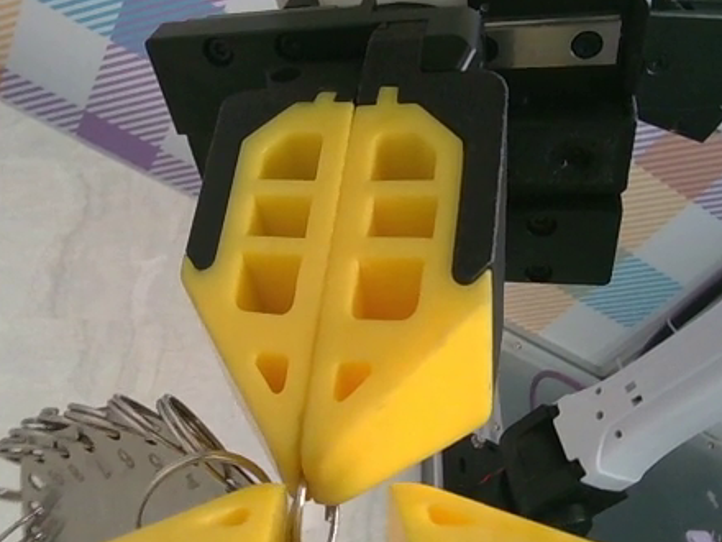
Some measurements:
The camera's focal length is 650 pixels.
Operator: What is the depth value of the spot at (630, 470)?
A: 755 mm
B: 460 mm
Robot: B: 460 mm
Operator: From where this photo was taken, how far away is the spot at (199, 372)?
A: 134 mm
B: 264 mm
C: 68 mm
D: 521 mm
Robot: D: 521 mm
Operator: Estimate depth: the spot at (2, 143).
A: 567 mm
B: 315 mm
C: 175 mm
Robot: A: 567 mm
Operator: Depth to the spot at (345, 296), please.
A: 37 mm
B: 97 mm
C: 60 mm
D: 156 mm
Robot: B: 97 mm
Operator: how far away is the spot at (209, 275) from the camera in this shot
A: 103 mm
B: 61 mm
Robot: A: 103 mm
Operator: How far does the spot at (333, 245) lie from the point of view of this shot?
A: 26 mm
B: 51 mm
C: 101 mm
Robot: C: 101 mm
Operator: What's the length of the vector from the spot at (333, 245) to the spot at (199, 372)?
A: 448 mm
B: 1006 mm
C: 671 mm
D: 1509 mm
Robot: A: 448 mm
